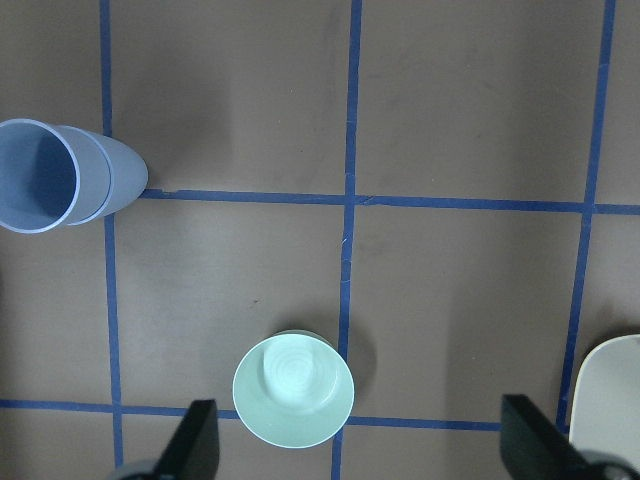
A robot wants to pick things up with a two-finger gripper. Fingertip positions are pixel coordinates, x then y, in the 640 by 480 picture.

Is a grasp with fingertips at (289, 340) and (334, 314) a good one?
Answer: No

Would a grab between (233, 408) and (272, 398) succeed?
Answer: Yes

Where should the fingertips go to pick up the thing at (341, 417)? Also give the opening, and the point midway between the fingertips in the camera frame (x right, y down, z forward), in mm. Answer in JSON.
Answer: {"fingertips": [[330, 387], [362, 393]], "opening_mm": 33, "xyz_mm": [21, 160, 479]}

